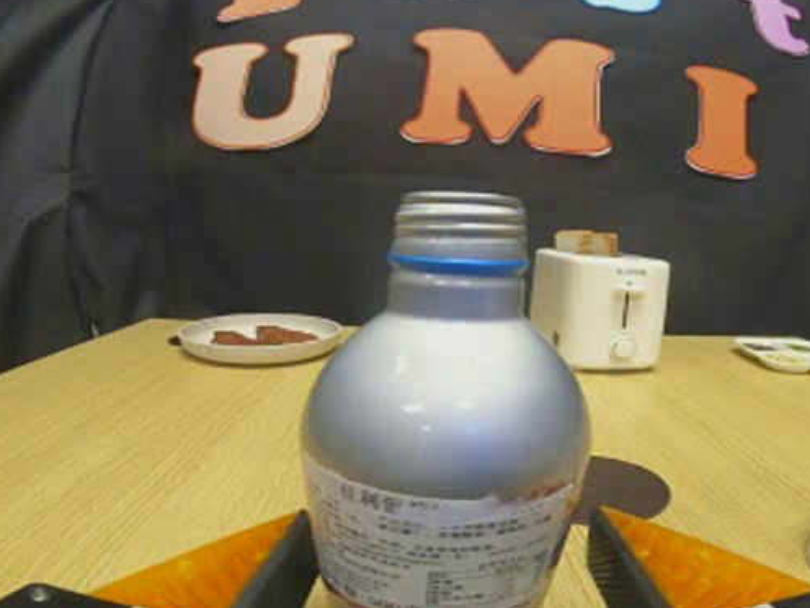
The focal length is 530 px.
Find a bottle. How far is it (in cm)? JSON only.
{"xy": [445, 466], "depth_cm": 9.6}
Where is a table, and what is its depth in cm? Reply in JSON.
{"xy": [66, 466], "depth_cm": 25.3}
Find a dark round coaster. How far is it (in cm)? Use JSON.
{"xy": [624, 486], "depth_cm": 28.0}
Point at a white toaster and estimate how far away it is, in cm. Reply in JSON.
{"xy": [601, 304], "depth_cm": 52.7}
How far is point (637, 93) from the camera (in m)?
0.661
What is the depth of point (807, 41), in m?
0.593
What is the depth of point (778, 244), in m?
0.699
